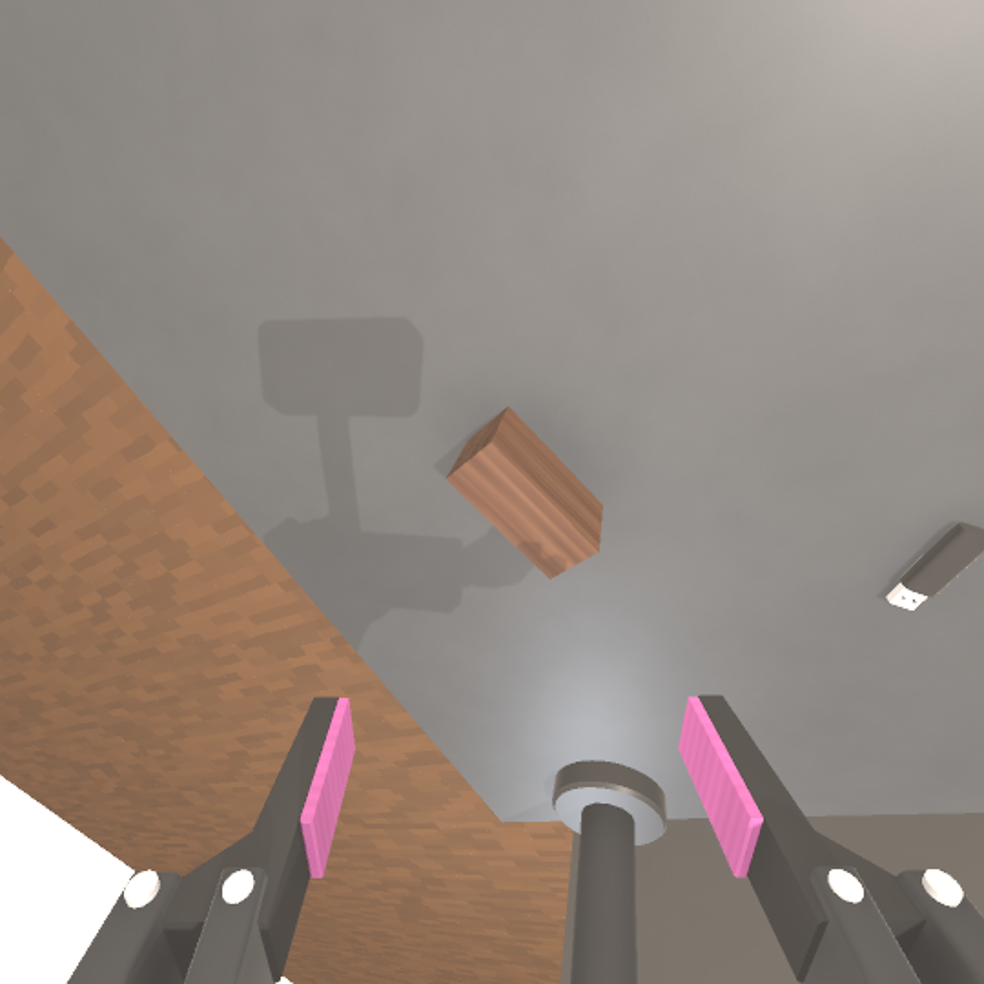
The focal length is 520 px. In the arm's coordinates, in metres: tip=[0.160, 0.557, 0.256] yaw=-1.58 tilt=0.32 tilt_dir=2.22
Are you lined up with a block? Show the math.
Block: pixel (529, 494)
Where the gripper would land: (578, 421)
Gap right in the picture ≈ -0.018 m
Gap up in the picture ≈ -0.021 m
Picture right, in the arm's axes = (cos(yaw), sin(yaw)) = (cos(-1.58), sin(-1.58)) = (-0.009, -1.000)
Picture up, in the arm's axes = (-sin(yaw), cos(yaw)) = (1.000, -0.009)
Move = gap right × picture right + gap up × picture up = -0.018 × (-0.009, -1.000) + (-0.021) × (1.000, -0.009) = (-0.021, 0.018) m
Goal = tip + move = (0.160, 0.557) + (-0.021, 0.018) = (0.139, 0.575) m
Length of the move = √((-0.021)² + 0.018²) = 0.028 m
Lined up (within 0.02 m)? 0.028 ≥ 0.02, so no
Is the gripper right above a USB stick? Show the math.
USB stick: pixel (941, 565)
Where the gripper would land: (578, 421)
Gap right in the picture ≈ 0.174 m
Gap up in the picture ≈ -0.050 m
Picture right, in the arm's axes = (cos(yaw), sin(yaw)) = (cos(-1.58), sin(-1.58)) = (-0.009, -1.000)
Picture up, in the arm's axes = (-sin(yaw), cos(yaw)) = (1.000, -0.009)
Move = gap right × picture right + gap up × picture up = 0.174 × (-0.009, -1.000) + (-0.050) × (1.000, -0.009) = (-0.052, -0.174) m
Goal = tip + move = (0.160, 0.557) + (-0.052, -0.174) = (0.108, 0.383) m
Length of the move = √((-0.052)² + (-0.174)²) = 0.182 m
Lined up (within 0.02 m)? 0.182 ≥ 0.02, so no
